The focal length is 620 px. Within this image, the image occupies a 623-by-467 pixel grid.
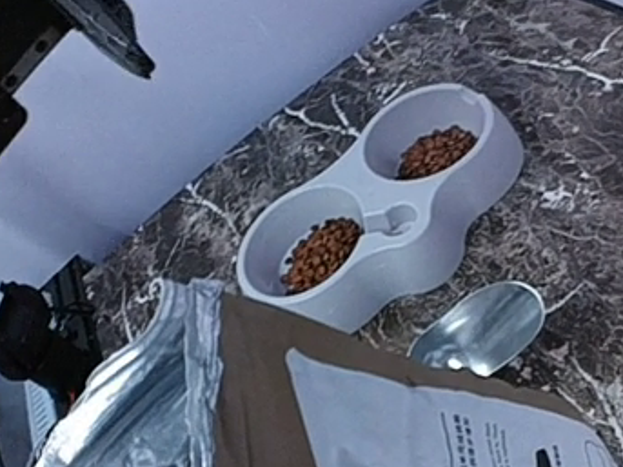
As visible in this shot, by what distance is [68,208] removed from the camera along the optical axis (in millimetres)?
806

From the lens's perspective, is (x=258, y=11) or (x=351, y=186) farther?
(x=258, y=11)

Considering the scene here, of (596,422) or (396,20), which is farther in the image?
(396,20)

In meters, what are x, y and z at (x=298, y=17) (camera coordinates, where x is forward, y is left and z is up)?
(0.811, 0.020, 0.292)

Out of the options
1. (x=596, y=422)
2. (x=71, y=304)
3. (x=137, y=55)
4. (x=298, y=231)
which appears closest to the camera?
(x=137, y=55)

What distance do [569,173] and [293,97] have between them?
42.6cm

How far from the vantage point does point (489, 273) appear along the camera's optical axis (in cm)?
50.0

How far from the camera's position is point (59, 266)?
0.84 m

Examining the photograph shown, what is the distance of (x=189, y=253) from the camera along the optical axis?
0.72 meters

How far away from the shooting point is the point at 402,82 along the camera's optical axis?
72.2 centimetres

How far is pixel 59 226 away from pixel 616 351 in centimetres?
70.6

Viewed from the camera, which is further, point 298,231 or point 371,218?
point 298,231

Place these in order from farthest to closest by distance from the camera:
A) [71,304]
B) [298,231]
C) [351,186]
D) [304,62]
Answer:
[304,62] > [71,304] > [298,231] > [351,186]

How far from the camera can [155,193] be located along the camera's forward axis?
85.4 cm

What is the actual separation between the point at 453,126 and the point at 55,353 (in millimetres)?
487

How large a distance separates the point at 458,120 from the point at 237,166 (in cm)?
29.8

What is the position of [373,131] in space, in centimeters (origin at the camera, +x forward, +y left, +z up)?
(61.1, -6.0, 10.1)

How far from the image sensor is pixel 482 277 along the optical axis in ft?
1.65

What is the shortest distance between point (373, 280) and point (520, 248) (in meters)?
0.13

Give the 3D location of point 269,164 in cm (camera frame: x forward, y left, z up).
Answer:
(74.7, 5.0, 8.3)

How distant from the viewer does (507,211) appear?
53.1 centimetres

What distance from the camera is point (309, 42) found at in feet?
2.74

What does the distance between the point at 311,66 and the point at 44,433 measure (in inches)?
23.13
